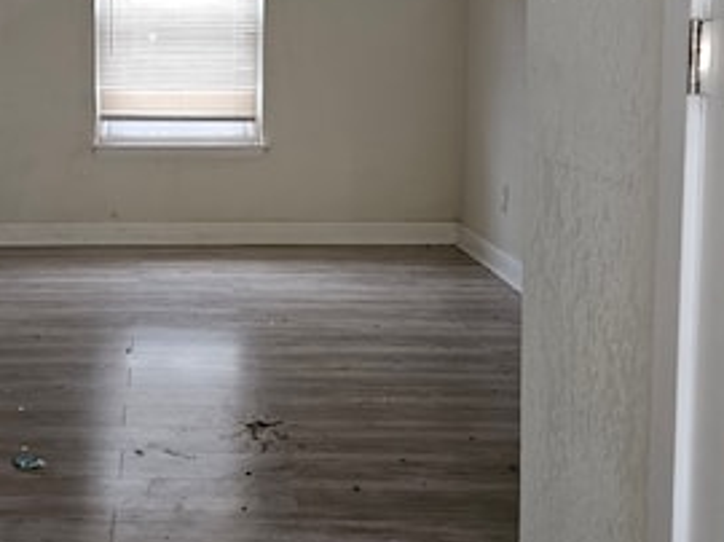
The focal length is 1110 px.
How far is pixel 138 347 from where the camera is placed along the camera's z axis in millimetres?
4316

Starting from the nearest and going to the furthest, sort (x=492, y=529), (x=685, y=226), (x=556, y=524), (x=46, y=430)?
(x=685, y=226) < (x=556, y=524) < (x=492, y=529) < (x=46, y=430)

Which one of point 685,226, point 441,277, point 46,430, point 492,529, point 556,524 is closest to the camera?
point 685,226

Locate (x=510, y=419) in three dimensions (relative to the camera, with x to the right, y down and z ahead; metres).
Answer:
(0.45, 0.45, 3.67)

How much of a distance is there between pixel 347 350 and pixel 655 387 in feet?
9.15

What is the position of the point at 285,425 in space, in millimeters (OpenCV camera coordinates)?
(-244, 469, 3500)

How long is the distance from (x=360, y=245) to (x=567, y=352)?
461cm

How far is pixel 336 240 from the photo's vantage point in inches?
263

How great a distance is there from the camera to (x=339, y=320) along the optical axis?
4871mm

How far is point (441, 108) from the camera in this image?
6624mm

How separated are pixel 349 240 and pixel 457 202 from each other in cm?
67

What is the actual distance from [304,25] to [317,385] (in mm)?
3063

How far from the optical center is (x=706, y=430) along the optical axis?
1548 millimetres

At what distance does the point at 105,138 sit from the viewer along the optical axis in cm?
637

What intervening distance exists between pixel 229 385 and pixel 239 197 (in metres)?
2.81

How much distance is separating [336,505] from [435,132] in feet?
13.2

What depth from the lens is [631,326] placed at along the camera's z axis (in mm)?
1790

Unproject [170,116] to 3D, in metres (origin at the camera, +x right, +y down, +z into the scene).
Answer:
(-1.13, -0.91, 6.42)

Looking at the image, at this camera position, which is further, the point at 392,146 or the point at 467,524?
the point at 392,146

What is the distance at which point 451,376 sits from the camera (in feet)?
13.5

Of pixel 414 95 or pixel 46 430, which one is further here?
pixel 414 95

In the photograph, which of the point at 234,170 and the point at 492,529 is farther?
the point at 234,170

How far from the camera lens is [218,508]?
286cm
